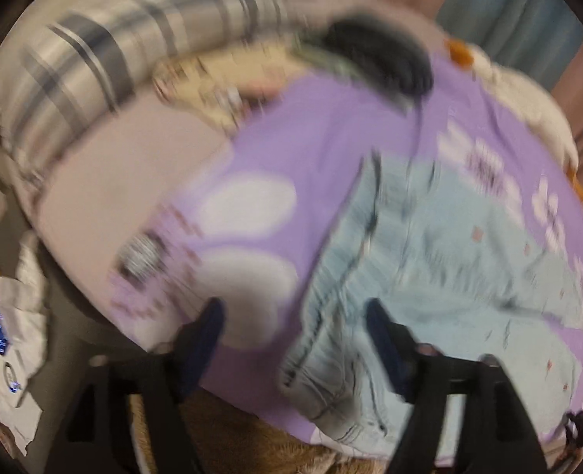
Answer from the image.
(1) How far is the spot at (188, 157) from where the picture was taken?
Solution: approximately 0.213 metres
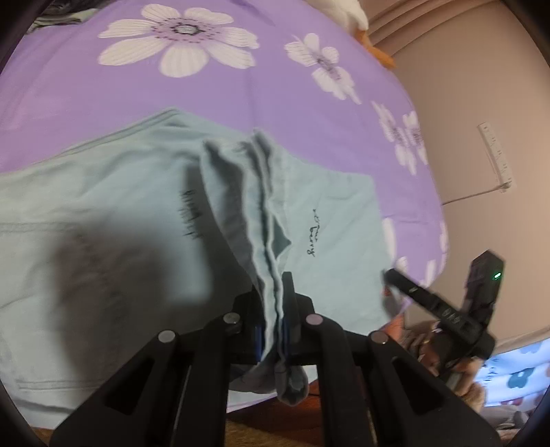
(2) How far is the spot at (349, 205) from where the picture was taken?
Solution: approximately 0.228 metres
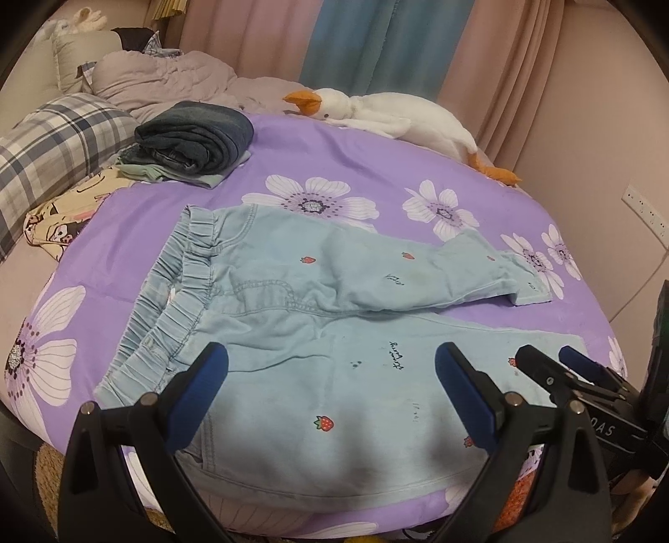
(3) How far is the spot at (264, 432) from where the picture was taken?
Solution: approximately 0.162 metres
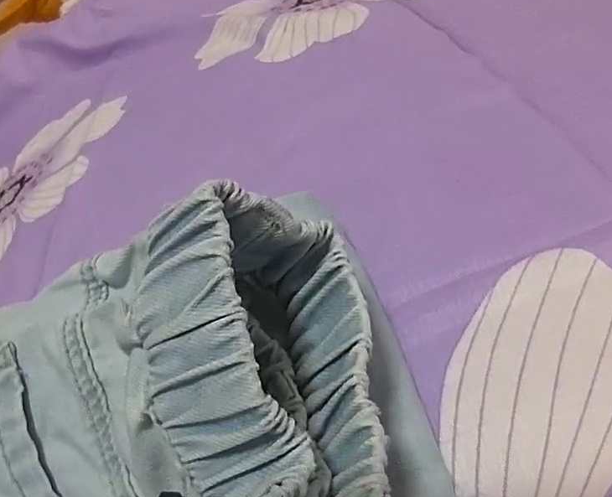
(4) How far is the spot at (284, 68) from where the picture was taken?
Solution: approximately 0.331 metres
